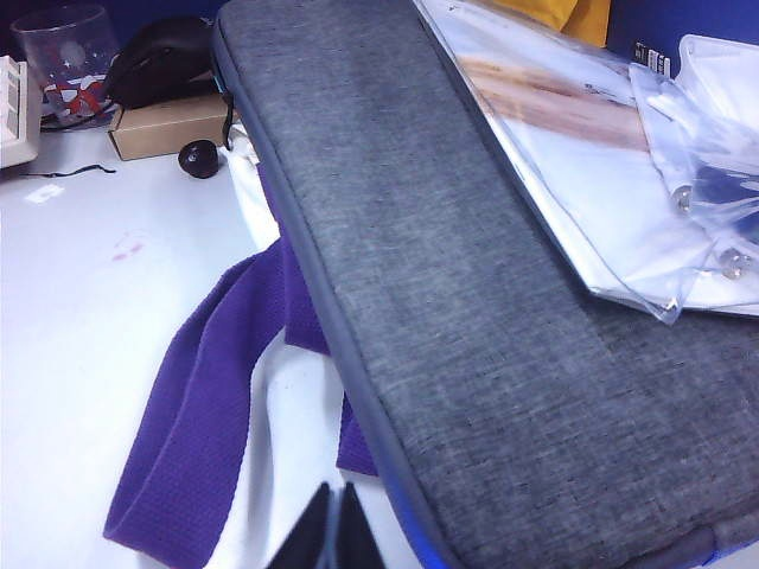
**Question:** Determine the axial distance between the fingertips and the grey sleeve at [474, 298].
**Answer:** around 0.092 m

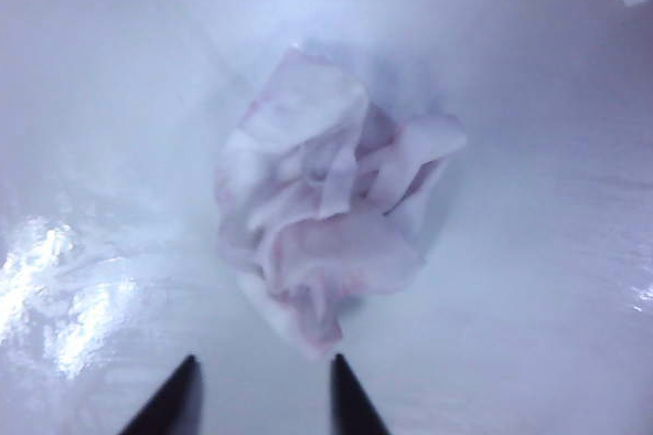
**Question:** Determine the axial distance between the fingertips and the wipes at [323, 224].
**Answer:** around 0.085 m

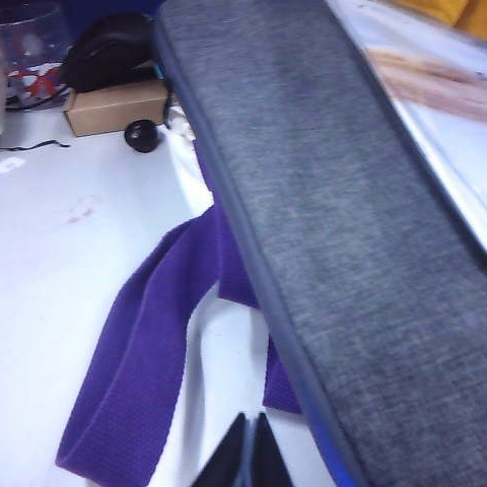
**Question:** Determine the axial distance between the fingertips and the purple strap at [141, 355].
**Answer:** around 0.079 m

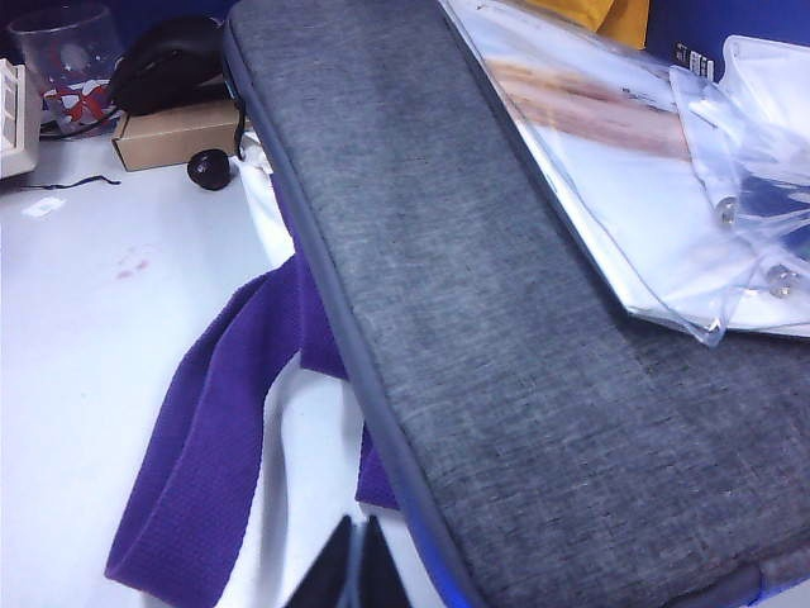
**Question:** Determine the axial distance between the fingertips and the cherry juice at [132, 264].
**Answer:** around 0.254 m

